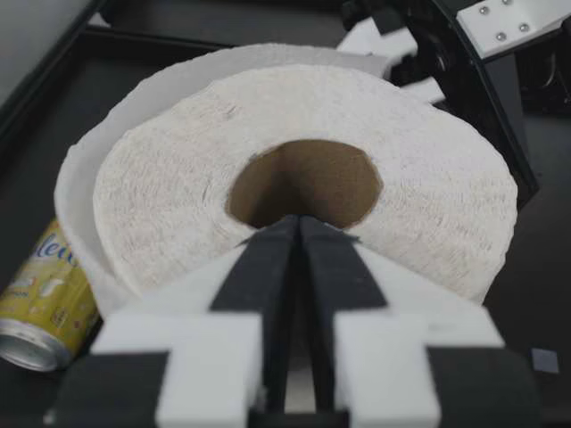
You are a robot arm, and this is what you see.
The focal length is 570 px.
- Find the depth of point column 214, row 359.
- 0.061 m.
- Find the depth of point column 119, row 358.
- 0.062 m.
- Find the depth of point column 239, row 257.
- 0.088 m.
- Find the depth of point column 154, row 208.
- 0.122 m.
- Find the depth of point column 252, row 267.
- 0.084 m.
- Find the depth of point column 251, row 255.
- 0.088 m.
